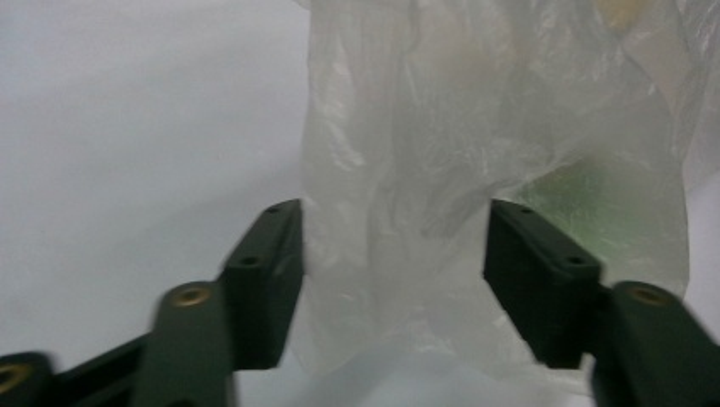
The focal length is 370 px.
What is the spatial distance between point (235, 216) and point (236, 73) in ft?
0.332

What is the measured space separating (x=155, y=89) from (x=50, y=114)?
52 millimetres

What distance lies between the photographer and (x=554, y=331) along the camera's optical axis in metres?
0.073

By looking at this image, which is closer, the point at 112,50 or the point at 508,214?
the point at 508,214

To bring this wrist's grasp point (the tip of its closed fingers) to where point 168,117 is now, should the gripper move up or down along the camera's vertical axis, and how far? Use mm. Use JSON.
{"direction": "up", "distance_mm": 56}

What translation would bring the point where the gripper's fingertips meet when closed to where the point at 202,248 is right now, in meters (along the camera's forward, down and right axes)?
(0.060, 0.014, -0.084)

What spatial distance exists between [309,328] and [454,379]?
0.072 metres

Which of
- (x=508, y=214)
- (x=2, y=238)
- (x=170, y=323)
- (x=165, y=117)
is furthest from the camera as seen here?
(x=165, y=117)

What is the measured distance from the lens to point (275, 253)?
0.076 m

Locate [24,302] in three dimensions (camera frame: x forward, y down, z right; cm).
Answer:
(14.8, 4.0, -13.6)

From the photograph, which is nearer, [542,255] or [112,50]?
[542,255]

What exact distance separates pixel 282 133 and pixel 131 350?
16.9 cm

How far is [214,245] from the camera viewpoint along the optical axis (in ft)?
0.576

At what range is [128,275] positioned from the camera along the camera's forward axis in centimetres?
16.1

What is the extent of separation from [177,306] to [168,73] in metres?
0.201

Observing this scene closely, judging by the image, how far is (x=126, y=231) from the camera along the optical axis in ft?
0.556

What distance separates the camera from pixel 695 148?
0.981 ft

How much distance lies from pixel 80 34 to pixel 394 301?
9.51 inches

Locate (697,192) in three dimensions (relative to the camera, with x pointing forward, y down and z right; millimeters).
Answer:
(275, -9, 253)

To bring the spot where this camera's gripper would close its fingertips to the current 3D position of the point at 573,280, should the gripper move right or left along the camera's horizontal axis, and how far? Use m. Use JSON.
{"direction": "right", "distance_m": 0.031}

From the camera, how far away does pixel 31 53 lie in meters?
0.207

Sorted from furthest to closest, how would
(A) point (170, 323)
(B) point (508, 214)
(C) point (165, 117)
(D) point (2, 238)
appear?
(C) point (165, 117)
(D) point (2, 238)
(B) point (508, 214)
(A) point (170, 323)

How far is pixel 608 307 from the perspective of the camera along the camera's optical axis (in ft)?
0.220

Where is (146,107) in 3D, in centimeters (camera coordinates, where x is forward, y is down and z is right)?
(20.5, -5.4, -11.9)

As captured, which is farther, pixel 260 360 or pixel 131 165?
pixel 131 165

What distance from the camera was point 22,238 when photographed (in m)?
0.159

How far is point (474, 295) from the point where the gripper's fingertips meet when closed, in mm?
91
